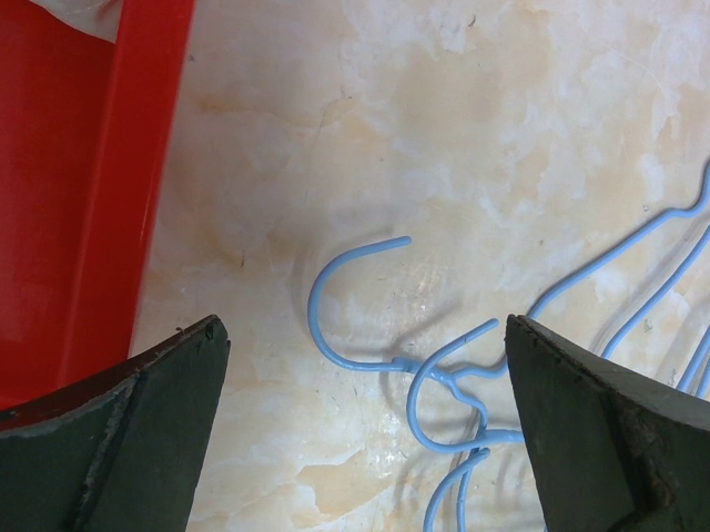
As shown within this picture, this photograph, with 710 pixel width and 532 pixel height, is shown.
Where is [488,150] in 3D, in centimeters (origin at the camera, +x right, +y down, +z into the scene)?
(6.0, -5.2, 21.3)

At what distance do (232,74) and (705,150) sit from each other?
0.239 m

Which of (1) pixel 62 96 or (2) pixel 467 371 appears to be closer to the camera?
(1) pixel 62 96

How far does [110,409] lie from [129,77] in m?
0.081

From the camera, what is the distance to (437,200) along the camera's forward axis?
209 mm

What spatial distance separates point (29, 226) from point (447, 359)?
0.576 ft

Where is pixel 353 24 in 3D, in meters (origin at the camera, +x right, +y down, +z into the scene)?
(-0.001, -0.097, 0.191)

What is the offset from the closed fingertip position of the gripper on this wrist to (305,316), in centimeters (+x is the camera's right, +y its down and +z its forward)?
(-2.4, 0.2, 5.2)

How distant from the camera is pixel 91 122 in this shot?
171 millimetres

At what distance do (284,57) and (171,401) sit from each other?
137 mm

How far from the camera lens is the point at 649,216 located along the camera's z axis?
0.792 feet

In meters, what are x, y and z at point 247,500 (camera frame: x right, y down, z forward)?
(-0.046, 0.101, 0.205)

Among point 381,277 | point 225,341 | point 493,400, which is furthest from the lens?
point 493,400

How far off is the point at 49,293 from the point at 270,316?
0.263 ft

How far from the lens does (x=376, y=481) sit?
0.722 feet

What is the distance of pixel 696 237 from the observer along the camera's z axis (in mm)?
251

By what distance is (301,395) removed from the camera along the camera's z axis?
20.5 cm

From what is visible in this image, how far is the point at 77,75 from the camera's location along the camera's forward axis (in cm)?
16.8

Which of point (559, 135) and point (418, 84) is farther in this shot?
point (559, 135)

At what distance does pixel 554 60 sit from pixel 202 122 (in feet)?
0.517

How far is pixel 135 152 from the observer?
12.3 centimetres

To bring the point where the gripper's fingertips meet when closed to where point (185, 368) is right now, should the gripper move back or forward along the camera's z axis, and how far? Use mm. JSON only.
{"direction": "back", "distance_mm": 33}

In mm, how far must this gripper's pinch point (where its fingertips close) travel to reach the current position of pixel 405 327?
68

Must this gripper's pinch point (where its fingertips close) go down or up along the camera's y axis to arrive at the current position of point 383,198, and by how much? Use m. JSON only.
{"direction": "up", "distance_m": 0.048}

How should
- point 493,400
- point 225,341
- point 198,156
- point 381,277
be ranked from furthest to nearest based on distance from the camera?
point 493,400 → point 381,277 → point 198,156 → point 225,341

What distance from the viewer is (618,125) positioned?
22.9cm

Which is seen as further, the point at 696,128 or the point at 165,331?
the point at 696,128
